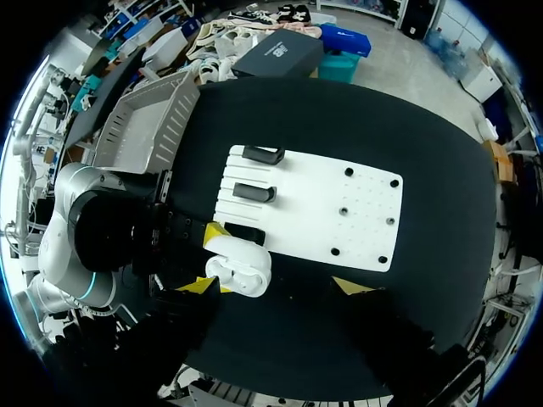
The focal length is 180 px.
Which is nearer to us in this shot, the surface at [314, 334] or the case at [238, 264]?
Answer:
case at [238, 264]
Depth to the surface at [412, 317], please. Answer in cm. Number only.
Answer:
21.9
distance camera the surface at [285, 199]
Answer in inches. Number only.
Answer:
10.6
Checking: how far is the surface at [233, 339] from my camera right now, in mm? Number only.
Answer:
276
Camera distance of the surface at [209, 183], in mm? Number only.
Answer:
304
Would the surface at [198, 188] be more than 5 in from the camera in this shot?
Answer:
yes
